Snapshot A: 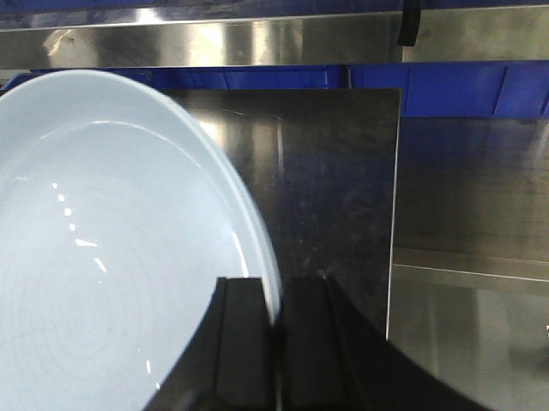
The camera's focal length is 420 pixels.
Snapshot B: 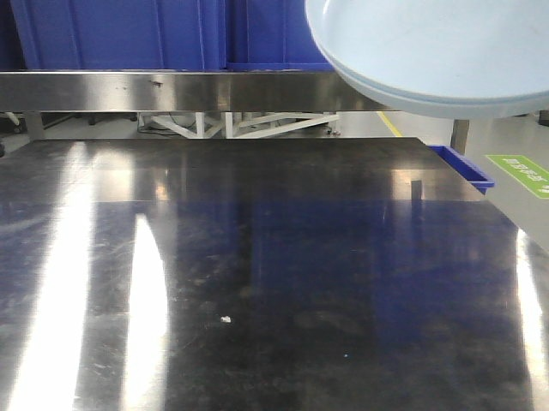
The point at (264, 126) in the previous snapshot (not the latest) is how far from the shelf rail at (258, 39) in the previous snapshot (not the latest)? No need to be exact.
They're about 0.10 m apart.
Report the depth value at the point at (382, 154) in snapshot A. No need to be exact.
Close to 0.45 m.
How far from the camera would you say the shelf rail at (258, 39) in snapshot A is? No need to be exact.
Somewhere near 0.48 m.
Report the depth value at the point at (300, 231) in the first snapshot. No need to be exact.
I'd say 0.40 m.
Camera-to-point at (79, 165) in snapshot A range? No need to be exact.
That's 0.17 m.
